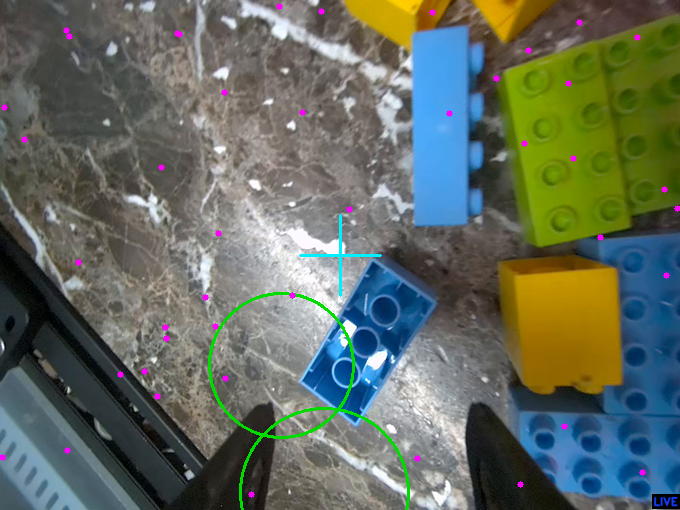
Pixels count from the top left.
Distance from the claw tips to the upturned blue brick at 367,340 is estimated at 0.041 m.
